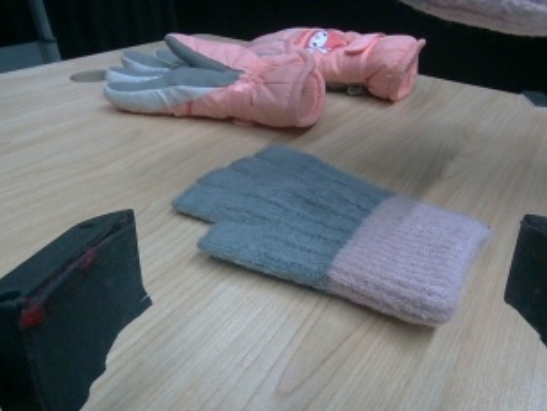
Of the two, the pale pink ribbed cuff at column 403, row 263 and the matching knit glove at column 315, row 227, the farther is the matching knit glove.
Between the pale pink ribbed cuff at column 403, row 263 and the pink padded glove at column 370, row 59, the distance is 263 millimetres.
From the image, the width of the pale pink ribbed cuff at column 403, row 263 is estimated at 50 millimetres.
